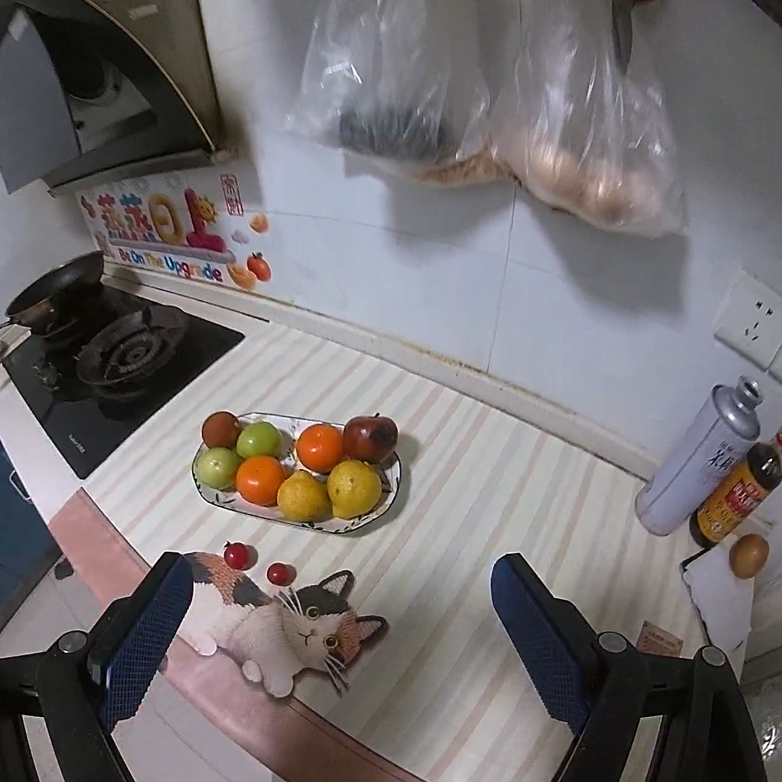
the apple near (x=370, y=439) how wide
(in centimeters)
About 6.5 centimeters

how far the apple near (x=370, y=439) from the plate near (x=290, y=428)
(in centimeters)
About 14.8 centimeters

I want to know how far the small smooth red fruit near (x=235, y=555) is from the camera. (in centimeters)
About 45.2 centimeters

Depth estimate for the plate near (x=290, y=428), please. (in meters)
About 0.571 meters

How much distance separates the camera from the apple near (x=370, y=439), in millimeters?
About 468 millimeters

